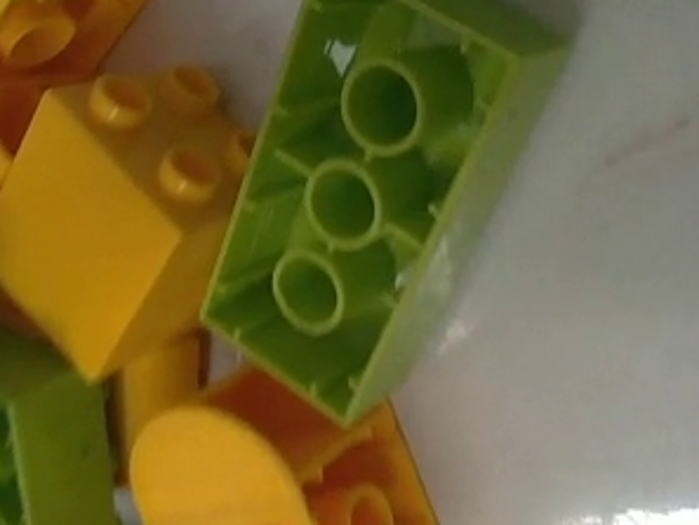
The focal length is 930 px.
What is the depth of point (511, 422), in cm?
15.9
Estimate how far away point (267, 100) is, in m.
0.159
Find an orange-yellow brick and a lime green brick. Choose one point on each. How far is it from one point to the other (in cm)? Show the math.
Orange-yellow brick: pixel (102, 234), depth ≈ 14.4 cm
Lime green brick: pixel (8, 474), depth ≈ 16.2 cm
Offset in the image plane ≈ 4.6 cm
Depth offset = 16.2 − 14.4 = 1.8 cm
Straight-line distance = √(offset in the image plane² + depth offset²) = √(4.6² + 1.8²) = 4.9 cm
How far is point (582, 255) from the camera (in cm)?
14.2
